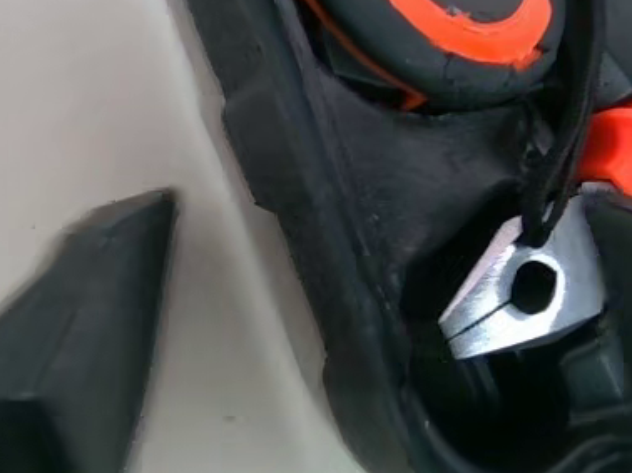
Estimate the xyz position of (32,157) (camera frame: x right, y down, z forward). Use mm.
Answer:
(-42, -12, 98)

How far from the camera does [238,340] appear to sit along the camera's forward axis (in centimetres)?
10.7

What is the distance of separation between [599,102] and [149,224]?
8.7 cm

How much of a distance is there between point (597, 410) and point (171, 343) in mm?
68

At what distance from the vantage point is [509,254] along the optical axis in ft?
0.324

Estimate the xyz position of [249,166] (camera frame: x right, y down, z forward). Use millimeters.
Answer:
(-11, -11, 107)

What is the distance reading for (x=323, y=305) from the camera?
0.326ft

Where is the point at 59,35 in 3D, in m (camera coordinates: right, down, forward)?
(-0.041, -0.032, 0.104)

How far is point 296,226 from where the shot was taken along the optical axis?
9.9 centimetres

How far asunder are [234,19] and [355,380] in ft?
0.183

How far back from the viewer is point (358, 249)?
0.294 feet

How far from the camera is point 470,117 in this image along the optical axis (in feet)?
0.364

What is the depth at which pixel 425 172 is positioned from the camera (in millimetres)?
105

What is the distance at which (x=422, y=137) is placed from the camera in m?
0.105

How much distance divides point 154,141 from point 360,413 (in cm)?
5.3

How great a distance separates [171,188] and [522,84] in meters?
0.062

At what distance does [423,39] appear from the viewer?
101 mm

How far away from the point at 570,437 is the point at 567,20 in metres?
0.074
